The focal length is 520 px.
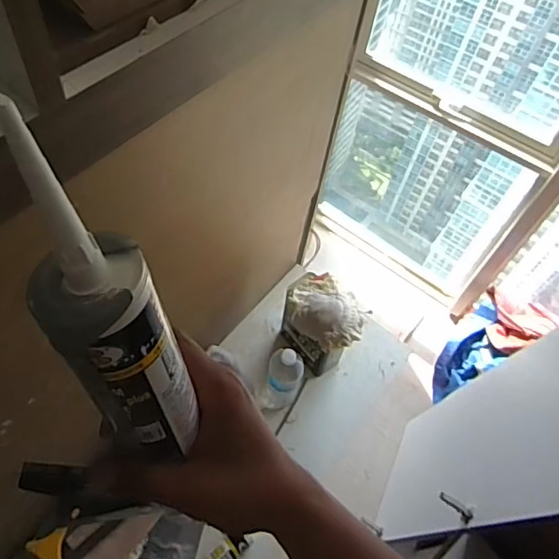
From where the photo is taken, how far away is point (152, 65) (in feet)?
1.370

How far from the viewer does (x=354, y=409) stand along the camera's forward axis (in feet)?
4.564

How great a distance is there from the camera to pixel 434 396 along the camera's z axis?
1.955 m

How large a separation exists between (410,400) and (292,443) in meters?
0.959

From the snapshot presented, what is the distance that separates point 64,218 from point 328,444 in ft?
3.965

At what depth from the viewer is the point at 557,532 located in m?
1.536

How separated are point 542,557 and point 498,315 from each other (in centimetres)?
72.1

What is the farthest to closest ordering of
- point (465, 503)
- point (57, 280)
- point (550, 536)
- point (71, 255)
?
point (550, 536) → point (465, 503) → point (57, 280) → point (71, 255)

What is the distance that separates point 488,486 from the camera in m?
1.273

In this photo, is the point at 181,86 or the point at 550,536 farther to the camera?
the point at 550,536

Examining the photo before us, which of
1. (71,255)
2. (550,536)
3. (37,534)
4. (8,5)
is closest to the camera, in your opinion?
(71,255)

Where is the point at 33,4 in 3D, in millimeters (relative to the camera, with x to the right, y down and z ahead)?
(-159, -177, 299)

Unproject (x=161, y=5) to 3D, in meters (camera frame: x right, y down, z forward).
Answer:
(-0.103, -0.237, 0.409)

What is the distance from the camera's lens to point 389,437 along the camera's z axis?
6.634 ft

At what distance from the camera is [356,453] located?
1.999 m

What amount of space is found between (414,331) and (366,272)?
0.332 meters

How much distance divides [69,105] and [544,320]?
1.745m

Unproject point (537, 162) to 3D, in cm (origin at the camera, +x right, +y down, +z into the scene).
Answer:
(80.1, -38.1, 164.2)

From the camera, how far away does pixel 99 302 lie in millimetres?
210

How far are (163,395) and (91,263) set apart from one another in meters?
0.092

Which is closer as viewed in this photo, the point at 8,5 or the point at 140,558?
the point at 8,5

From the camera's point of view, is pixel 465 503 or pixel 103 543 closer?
pixel 103 543

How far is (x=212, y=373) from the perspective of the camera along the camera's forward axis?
12.82 inches
